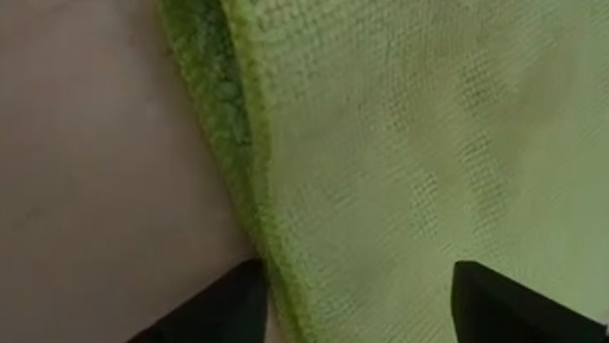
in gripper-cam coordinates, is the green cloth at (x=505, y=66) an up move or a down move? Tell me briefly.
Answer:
In the picture, up.
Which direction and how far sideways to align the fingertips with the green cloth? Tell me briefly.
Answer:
32 millimeters to the right, more or less.
